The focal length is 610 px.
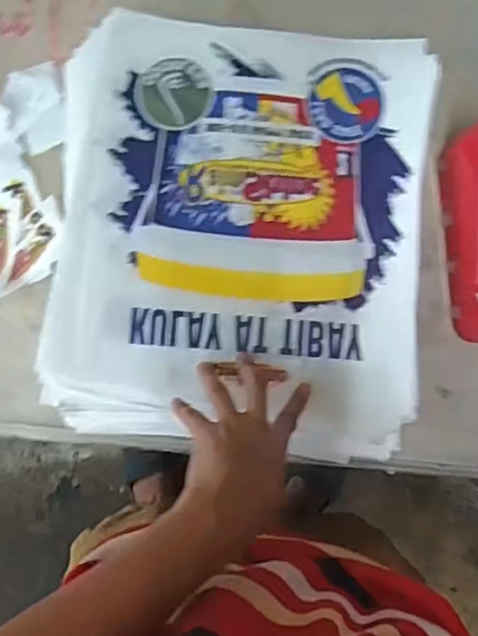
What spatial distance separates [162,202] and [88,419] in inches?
8.88

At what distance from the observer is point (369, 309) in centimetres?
58.6

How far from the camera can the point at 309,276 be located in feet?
1.920

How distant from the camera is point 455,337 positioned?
2.060 ft

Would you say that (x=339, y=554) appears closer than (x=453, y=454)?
Yes

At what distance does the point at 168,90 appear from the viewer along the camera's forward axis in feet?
1.977

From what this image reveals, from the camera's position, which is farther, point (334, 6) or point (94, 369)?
point (334, 6)

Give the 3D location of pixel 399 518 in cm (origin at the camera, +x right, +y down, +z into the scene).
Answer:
(35.8, 44.8, 137.4)

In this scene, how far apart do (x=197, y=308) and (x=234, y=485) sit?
195 millimetres

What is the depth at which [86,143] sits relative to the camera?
596 millimetres

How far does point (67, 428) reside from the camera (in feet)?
2.028

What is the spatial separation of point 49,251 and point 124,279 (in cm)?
9.5

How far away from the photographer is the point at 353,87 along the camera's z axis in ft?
2.003

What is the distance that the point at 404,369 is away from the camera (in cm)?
58.0

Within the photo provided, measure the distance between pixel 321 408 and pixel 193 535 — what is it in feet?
0.712

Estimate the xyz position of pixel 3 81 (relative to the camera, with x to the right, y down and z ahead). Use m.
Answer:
(-0.247, -0.249, 0.640)

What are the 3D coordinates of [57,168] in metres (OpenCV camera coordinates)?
(-0.188, -0.156, 0.635)

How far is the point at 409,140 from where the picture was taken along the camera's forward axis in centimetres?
59.6

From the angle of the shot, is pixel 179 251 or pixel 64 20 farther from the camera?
pixel 64 20

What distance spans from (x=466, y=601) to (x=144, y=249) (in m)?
1.200

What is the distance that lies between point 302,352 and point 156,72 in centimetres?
31.1
